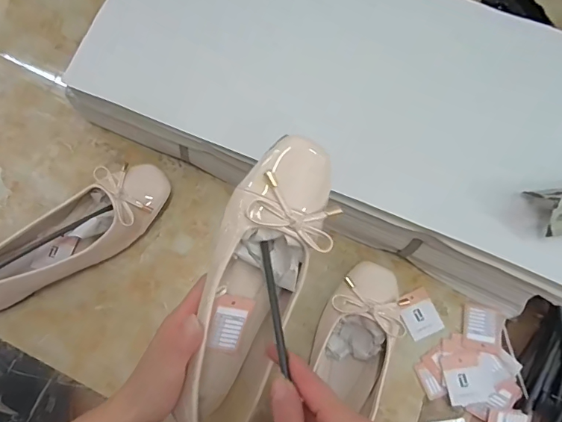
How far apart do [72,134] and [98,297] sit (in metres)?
0.203

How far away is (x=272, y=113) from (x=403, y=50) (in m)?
0.154

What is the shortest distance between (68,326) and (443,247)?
40.0 centimetres

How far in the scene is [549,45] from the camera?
474mm

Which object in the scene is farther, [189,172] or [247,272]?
[189,172]

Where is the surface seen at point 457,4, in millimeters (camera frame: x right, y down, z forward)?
(177, -209, 485)

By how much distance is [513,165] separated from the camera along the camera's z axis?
47.8 cm

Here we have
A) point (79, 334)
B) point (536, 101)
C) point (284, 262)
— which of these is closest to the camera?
point (284, 262)

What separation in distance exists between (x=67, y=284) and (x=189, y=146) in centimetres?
20.7

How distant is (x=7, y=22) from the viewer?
0.543m

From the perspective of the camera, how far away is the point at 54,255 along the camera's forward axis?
0.439 meters

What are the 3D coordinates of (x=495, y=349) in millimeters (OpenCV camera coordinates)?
(221, 146, 465)

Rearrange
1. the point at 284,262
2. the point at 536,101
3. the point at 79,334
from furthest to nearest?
the point at 536,101
the point at 79,334
the point at 284,262

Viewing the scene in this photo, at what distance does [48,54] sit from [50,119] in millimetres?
103

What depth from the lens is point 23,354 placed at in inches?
16.82

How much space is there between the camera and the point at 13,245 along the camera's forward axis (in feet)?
1.364

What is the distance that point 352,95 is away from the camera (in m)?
0.510

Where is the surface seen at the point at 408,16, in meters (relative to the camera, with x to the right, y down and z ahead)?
(0.131, -0.203, 0.491)

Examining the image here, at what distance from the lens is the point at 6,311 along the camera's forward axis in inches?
16.94

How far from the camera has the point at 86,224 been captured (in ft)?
1.419

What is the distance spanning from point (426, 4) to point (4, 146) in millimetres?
502

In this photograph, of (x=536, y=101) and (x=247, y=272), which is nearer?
(x=247, y=272)

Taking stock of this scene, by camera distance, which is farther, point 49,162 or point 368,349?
point 49,162
